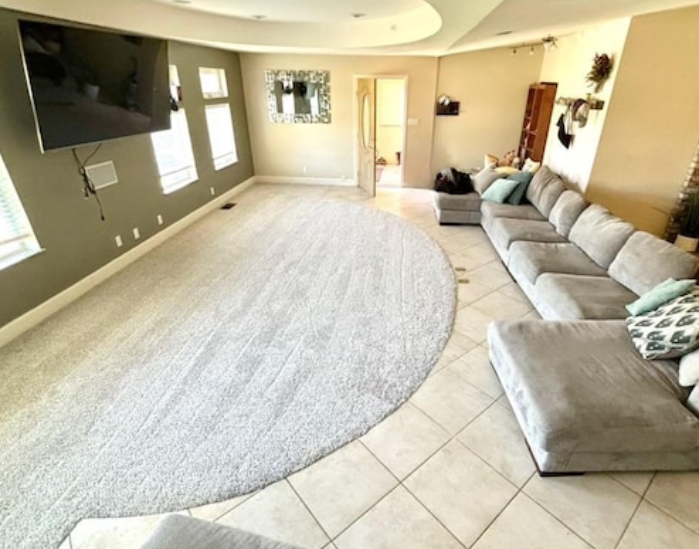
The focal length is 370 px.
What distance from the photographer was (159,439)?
2236 millimetres

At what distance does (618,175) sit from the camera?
4.14m

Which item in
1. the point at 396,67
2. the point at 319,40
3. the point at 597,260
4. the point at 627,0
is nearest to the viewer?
the point at 627,0

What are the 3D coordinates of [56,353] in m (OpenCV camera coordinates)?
(-2.25, 0.61, 2.95)

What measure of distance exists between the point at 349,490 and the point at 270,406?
0.77 meters

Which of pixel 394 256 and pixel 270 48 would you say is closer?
pixel 394 256

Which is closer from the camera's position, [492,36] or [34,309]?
[34,309]

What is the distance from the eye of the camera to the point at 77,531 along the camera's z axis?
1.79 meters

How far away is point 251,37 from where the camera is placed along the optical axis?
5.04 metres

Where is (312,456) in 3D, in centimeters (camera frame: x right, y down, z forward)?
(-20, 102, 209)

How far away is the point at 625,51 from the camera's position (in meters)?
3.67

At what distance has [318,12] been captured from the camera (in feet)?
13.6

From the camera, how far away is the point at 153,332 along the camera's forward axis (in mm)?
3182

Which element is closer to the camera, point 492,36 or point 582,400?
point 582,400

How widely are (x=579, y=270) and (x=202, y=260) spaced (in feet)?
13.0

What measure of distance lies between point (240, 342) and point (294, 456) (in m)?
1.20

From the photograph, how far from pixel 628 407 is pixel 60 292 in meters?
4.42

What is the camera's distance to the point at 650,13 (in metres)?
3.44

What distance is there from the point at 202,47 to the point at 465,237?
15.5 ft

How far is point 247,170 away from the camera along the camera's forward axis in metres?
7.40

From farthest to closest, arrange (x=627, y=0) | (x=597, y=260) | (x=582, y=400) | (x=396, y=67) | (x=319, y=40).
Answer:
(x=396, y=67), (x=319, y=40), (x=597, y=260), (x=627, y=0), (x=582, y=400)

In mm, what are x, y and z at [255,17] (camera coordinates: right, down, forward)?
(-1144, -3166, 4686)

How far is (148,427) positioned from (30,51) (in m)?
2.80
